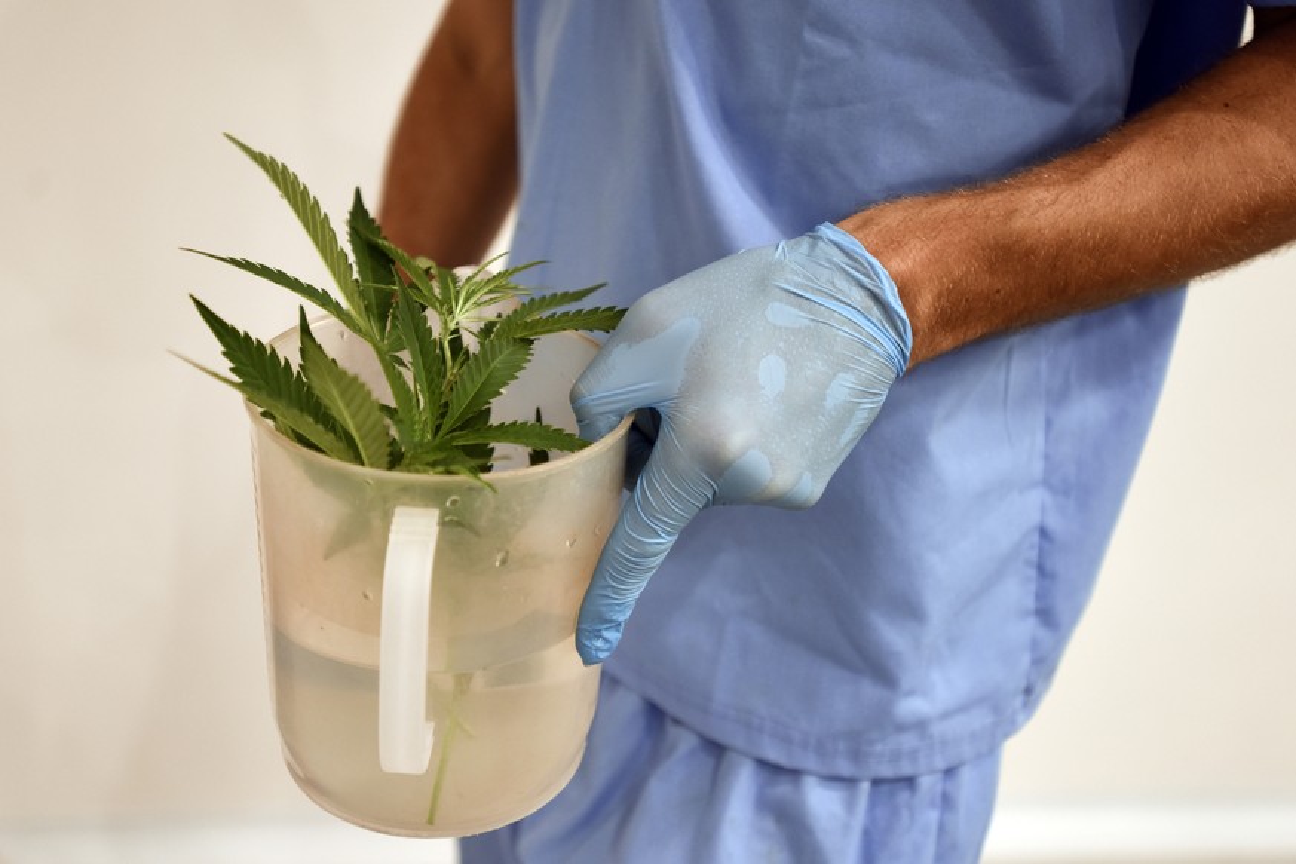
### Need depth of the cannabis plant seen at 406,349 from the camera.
27.4 in.

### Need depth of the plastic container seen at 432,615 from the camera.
26.2 in.

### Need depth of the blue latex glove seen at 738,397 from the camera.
27.8 in.

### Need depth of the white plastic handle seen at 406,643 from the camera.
25.4 in.

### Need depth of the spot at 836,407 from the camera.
28.6 in.

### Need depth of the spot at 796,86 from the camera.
31.2 in.

